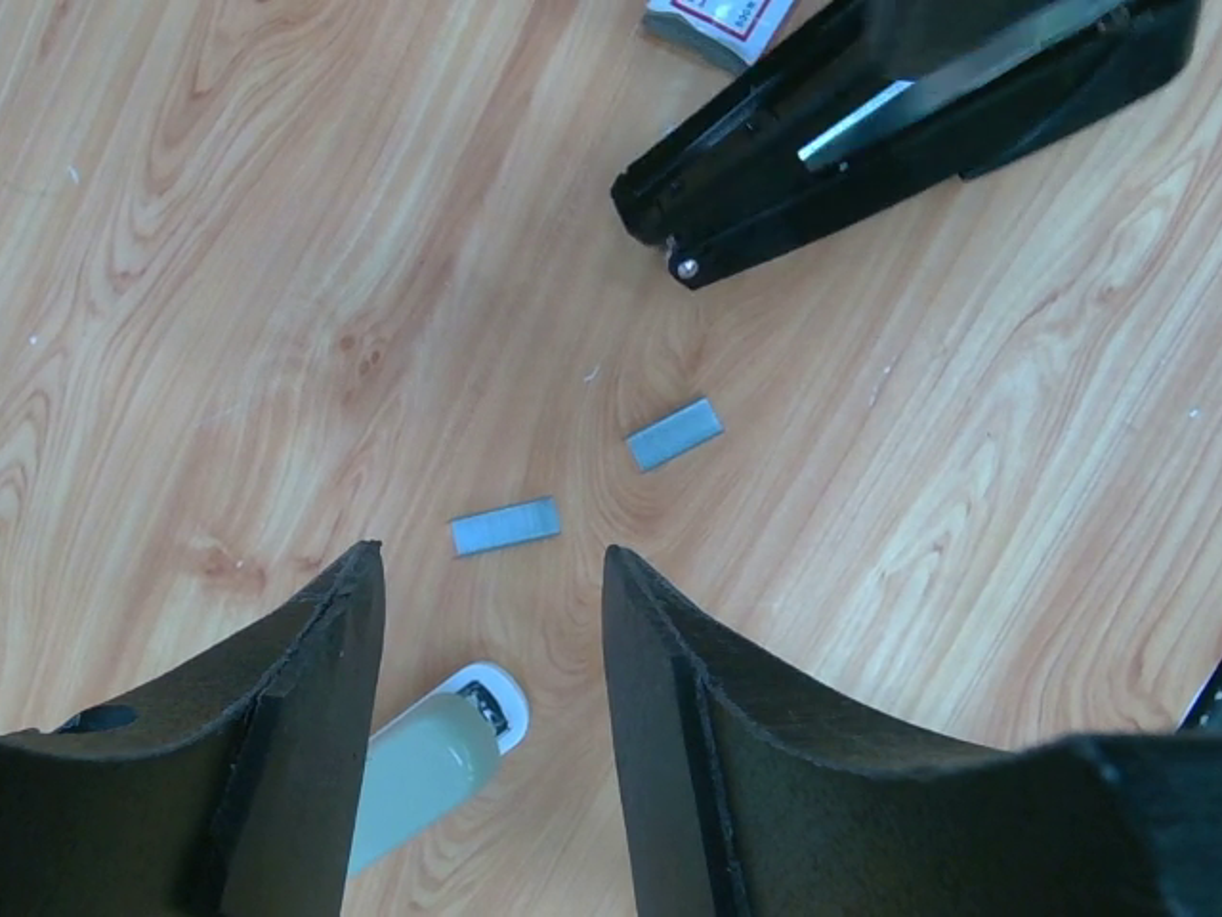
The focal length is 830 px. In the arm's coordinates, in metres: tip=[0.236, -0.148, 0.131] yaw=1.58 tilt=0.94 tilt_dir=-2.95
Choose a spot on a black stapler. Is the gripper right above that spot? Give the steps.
Black stapler: at (1014, 77)
Spot straight below the gripper: (584, 531)
Offset right in the image ~ 0.114 m
Offset up in the image ~ 0.117 m
Image right, in the arm's axes = (cos(yaw), sin(yaw)) = (cos(1.58), sin(1.58)) = (-0.009, 1.000)
Image up, in the arm's axes = (-sin(yaw), cos(yaw)) = (-1.000, -0.009)
Move = offset right * image right + offset up * image up = 0.114 * (-0.009, 1.000) + 0.117 * (-1.000, -0.009) = (-0.118, 0.113) m
Goal = tip + move = (0.236, -0.148) + (-0.118, 0.113) = (0.118, -0.035) m
Distance to move = sqrt((-0.118)**2 + 0.113**2) = 0.163 m
Lined up (within 0.02 m)? 0.163 >= 0.02, so no
